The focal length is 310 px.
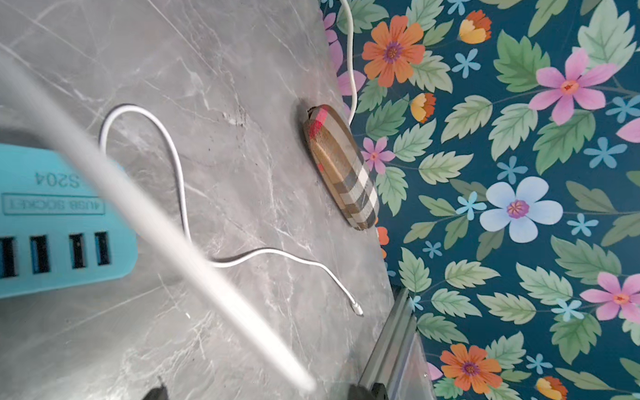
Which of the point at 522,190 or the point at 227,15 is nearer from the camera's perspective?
the point at 227,15

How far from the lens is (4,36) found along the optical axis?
11.9cm

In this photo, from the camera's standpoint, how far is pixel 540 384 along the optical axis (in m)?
0.54

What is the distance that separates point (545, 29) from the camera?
45.8 cm

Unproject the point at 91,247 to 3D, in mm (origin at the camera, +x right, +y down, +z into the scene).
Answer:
(-91, 17, 108)

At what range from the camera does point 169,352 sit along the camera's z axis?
0.513 ft

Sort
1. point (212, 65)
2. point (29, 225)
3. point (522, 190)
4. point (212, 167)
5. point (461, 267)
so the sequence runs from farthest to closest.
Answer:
1. point (461, 267)
2. point (522, 190)
3. point (212, 65)
4. point (212, 167)
5. point (29, 225)

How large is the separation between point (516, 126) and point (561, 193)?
10.2 centimetres

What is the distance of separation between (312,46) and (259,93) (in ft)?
0.56

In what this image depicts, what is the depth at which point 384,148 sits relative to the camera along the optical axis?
559 millimetres

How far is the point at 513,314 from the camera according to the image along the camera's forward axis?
53.5 cm

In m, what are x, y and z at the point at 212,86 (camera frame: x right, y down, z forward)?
(-0.085, -0.083, 0.237)

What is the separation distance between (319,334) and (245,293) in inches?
4.50

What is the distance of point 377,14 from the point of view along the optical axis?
0.52 meters

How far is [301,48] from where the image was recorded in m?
0.39

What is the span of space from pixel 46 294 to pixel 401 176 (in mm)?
514

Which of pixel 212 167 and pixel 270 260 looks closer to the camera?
pixel 212 167

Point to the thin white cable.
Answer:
[181, 197]
